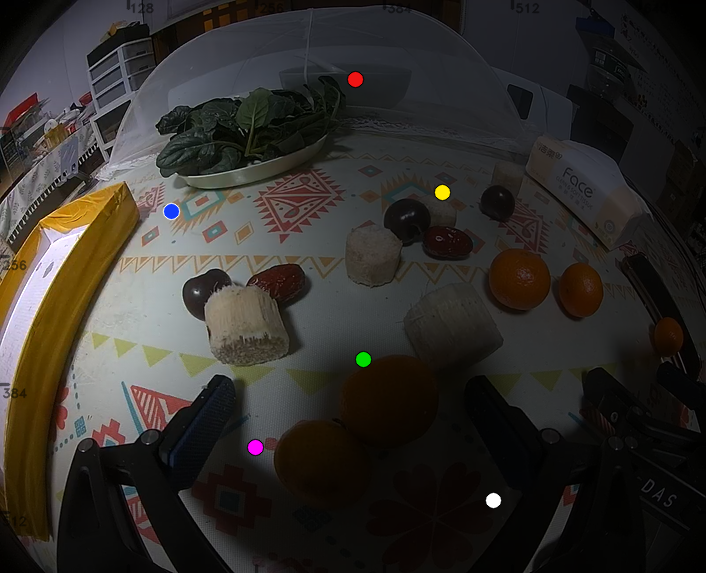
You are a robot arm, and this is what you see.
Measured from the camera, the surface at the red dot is 22.9 cm away.
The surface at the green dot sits 12.3 cm from the camera.
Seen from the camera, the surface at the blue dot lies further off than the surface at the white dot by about 12.0 cm.
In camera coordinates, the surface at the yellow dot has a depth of 20.9 cm.
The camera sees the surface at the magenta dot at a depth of 9.8 cm.
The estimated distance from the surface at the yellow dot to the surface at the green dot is 16.3 cm.
